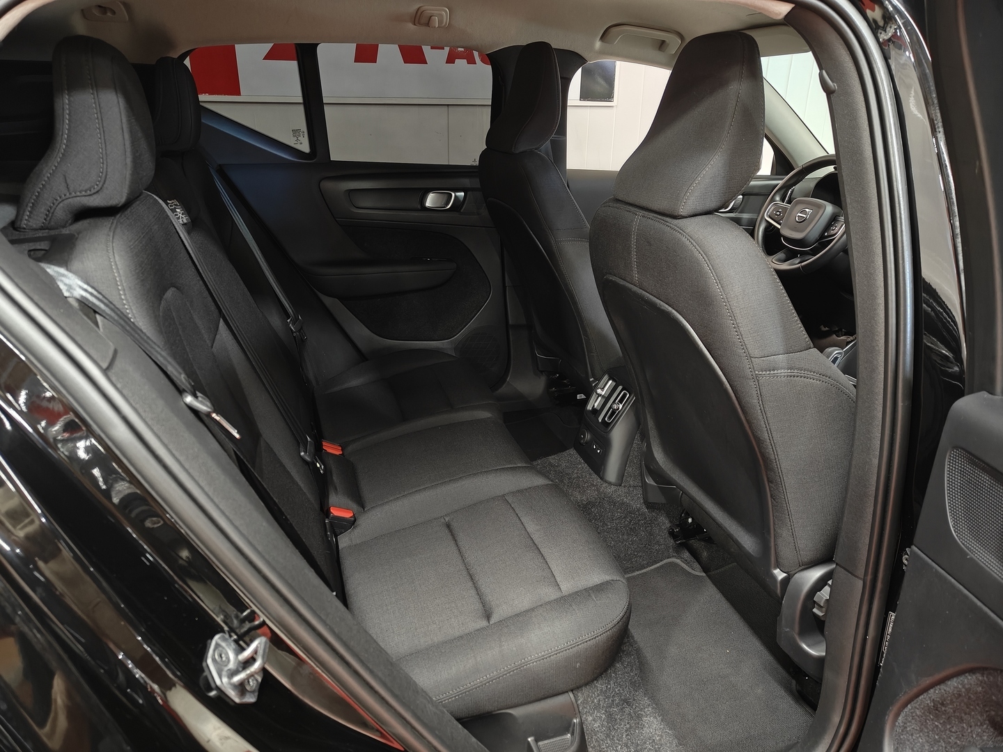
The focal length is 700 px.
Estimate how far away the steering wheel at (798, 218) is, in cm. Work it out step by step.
Edges: (808, 160), (808, 273)
Real size ≈ 32.0 cm
Size in pixels = 273 − 160 = 113 px
Depth = focal length × real size ÷ size in pixels = 700 × 32.0 ÷ 113 = 198.2 cm
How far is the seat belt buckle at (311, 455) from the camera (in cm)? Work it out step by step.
Edges: (307, 435), (323, 474)
Real size ≈ 7.5 cm
Size in pixels = √((323 − 307)² + (474 − 435)²) = 42 px
Depth = focal length × real size ÷ size in pixels = 700 × 7.5 ÷ 42 = 125.0 cm
